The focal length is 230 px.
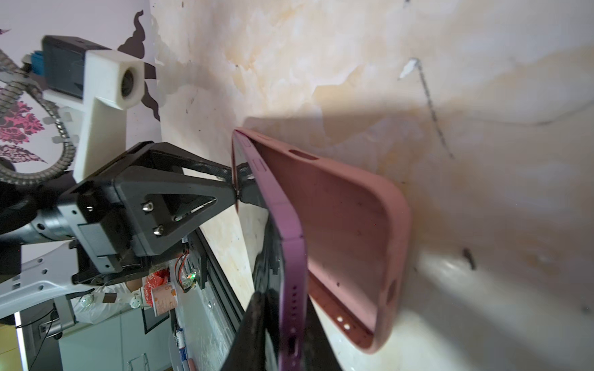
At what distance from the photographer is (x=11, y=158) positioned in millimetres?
435

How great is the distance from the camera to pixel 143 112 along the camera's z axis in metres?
0.559

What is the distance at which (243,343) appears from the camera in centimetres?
6.7

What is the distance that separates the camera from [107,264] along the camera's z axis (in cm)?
15.8

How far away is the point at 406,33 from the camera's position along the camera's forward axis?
0.081 metres

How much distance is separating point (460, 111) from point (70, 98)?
0.210m

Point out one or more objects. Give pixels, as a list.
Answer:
- pink phone case (344, 226)

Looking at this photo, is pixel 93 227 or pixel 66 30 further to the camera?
pixel 66 30

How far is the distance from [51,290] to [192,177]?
0.305m

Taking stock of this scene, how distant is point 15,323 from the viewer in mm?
603

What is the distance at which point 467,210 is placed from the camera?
0.252ft

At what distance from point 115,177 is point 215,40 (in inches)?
5.77

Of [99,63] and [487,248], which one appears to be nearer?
[487,248]

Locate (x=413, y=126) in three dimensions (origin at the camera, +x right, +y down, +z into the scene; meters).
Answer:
(0.042, -0.020, 0.085)

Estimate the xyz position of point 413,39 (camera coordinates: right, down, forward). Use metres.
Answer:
(0.040, -0.047, 0.079)

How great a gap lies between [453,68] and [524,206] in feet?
0.136

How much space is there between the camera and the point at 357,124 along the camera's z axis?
10.2 centimetres
